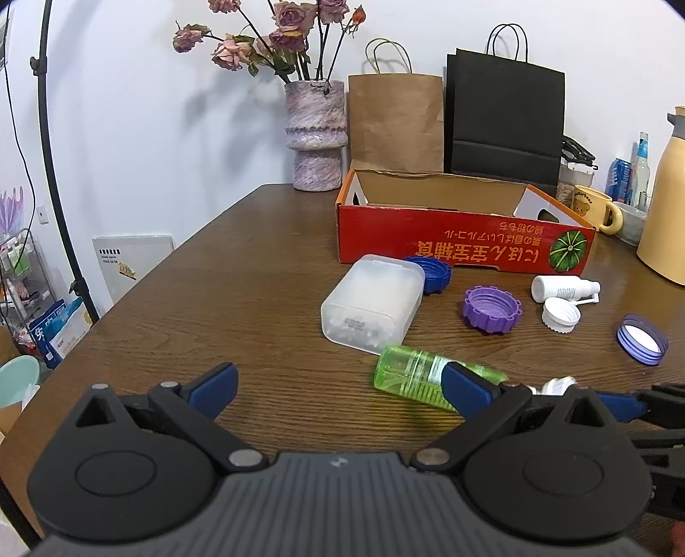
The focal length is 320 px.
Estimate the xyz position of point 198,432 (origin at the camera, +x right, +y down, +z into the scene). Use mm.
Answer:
(-35, 36, 67)

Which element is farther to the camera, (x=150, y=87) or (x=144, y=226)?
(x=144, y=226)

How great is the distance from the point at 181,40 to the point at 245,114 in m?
0.272

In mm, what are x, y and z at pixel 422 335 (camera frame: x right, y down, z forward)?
(69, 41, 259)

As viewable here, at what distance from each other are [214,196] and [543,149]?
840 mm

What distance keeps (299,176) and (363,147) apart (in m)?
0.157

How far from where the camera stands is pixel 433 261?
1.099 feet

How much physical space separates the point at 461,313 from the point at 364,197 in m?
0.331

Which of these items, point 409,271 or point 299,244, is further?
point 299,244

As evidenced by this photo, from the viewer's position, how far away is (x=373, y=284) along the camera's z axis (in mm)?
254

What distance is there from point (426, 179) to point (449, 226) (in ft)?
0.755

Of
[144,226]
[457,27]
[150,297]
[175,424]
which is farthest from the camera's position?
[144,226]

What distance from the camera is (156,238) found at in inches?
35.97

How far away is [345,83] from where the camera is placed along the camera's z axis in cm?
63.5

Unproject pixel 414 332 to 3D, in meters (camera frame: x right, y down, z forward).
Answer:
(0.062, 0.039, 0.263)

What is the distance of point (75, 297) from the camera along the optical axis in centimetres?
108.5

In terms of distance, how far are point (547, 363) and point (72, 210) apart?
145.8 cm

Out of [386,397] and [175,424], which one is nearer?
[175,424]

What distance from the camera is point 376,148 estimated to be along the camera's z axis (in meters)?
0.651

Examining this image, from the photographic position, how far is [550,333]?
252 millimetres

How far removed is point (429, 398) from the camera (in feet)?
0.600

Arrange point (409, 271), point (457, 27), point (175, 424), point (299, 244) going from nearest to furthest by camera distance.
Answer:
point (175, 424)
point (409, 271)
point (299, 244)
point (457, 27)

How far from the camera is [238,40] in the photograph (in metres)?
0.443
